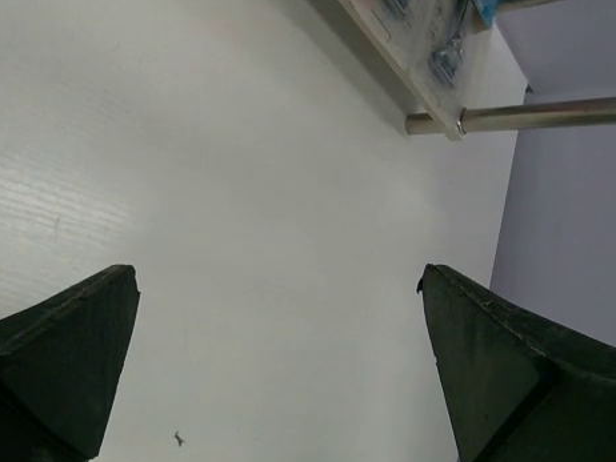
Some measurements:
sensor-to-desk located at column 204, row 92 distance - 37.7 centimetres.
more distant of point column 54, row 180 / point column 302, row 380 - Point column 302, row 380.
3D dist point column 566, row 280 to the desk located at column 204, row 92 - 65.6 centimetres.
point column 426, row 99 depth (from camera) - 50.2 centimetres.
